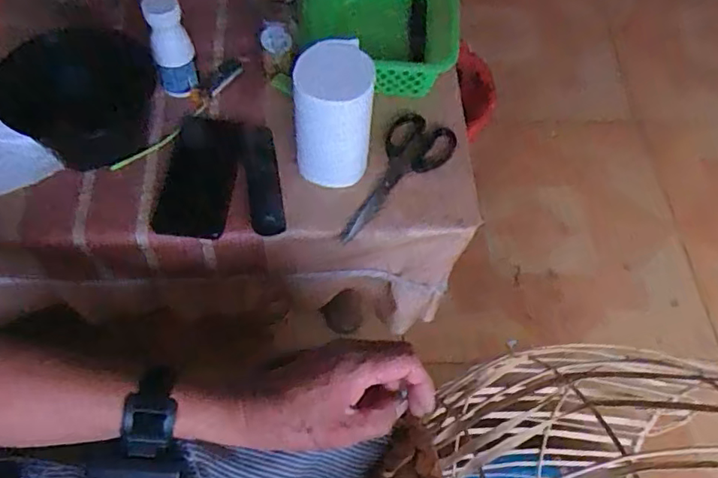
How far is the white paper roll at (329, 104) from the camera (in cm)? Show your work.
Opposite edges: (336, 38), (336, 189)
Real size ≈ 16.0 cm
Apparent size = 189 - 38 = 151 px
Focal length ≈ 560 px
Depth = focal length × real size / apparent size = 560 × 16.0 / 151 = 59.3 cm
